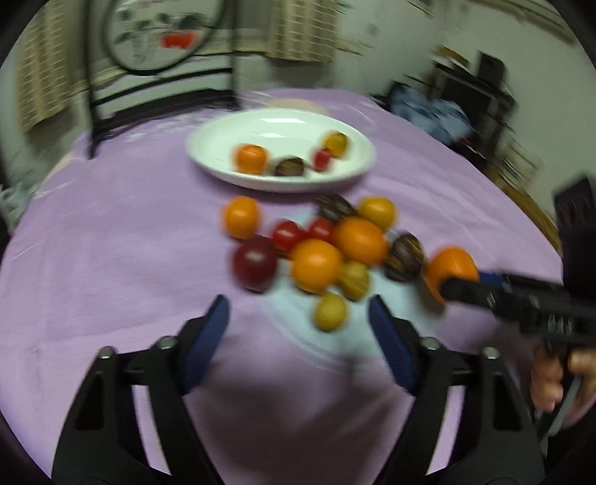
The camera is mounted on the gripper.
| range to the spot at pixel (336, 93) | 60.7 cm. |
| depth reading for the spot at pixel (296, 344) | 14.5 cm. |
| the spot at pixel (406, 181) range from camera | 30.7 cm. |
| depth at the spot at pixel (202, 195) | 24.2 cm. |
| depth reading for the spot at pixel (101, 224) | 19.1 cm. |
